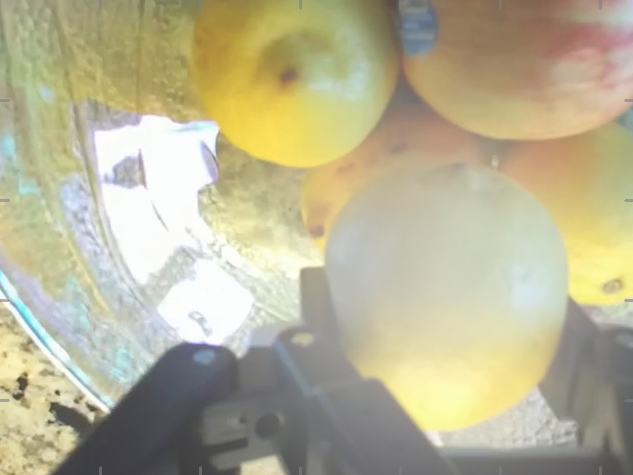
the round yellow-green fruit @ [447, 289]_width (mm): 49
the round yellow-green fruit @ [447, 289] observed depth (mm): 126
